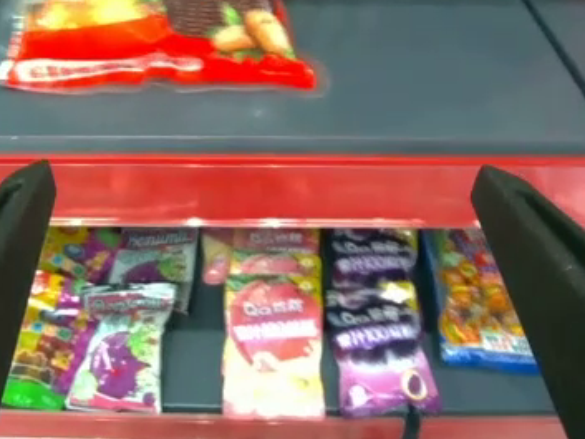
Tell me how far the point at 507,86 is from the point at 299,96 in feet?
0.40

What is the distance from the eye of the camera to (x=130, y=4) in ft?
0.91

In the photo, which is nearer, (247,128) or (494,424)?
(247,128)

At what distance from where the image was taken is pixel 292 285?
0.65 m

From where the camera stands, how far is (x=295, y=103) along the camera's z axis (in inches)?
11.75

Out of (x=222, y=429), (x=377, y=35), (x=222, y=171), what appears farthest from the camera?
(x=222, y=429)

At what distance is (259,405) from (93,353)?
19.3cm

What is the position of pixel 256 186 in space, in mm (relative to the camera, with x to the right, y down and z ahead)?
(-19, -17, 278)

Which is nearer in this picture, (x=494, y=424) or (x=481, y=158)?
(x=481, y=158)

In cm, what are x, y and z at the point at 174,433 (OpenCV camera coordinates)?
(-13.0, 23.6, 59.2)

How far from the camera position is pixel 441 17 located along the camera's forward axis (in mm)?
368

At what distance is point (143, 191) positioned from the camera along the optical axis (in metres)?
0.27

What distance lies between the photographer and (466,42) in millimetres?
351

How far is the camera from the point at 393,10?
369 mm

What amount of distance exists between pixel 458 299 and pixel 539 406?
139mm

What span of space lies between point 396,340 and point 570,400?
56.6cm

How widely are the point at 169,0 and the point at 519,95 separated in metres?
0.20

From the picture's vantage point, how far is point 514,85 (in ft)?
1.07

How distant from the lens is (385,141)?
0.933ft

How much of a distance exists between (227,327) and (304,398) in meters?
0.12

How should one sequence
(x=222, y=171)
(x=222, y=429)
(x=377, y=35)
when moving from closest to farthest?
(x=222, y=171)
(x=377, y=35)
(x=222, y=429)

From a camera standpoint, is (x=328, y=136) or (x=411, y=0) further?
(x=411, y=0)

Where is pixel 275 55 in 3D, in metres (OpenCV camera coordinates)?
(-0.010, -0.091, 0.301)
